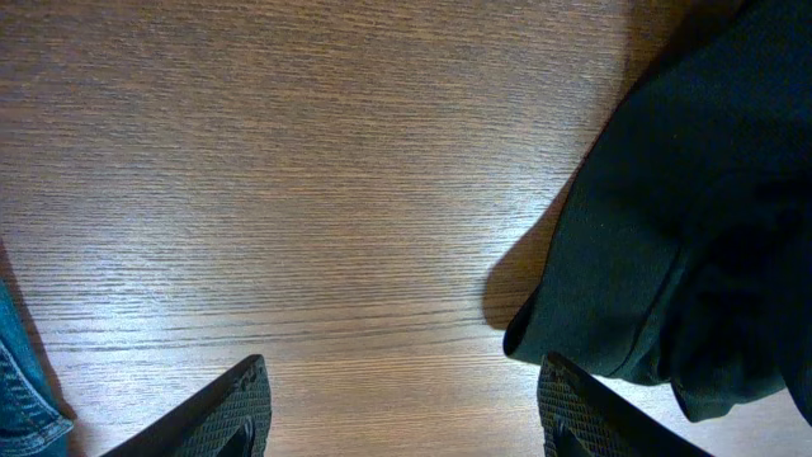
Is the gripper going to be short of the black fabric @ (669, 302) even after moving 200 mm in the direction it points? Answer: no
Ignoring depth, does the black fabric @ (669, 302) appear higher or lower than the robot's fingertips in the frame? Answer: higher
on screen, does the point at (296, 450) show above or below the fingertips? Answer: below
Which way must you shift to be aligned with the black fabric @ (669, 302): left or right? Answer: right
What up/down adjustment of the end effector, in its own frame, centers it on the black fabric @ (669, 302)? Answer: down: 55 mm
